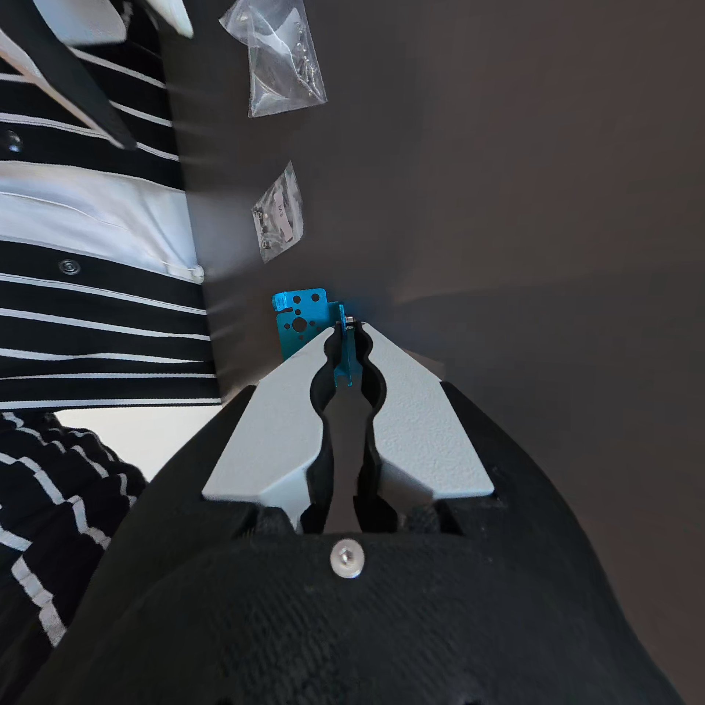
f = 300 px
(1) Depth estimate for the blue metal bracket at (299, 324), please. Measure in inches. Answer in a sentence.
Solution: The camera depth at the blue metal bracket at (299, 324) is 6 inches.
(2) distance camera the surface at (403, 256)
Measure in inches. Answer in a sentence.
Solution: From where the picture was taken, the surface at (403, 256) is about 5 inches away.
(3) I'd like the distance from the camera to the dark table at (534, 191). Measure in inches. Answer in a sentence.
Solution: The estimated depth of the dark table at (534, 191) from the camera is 3 inches.
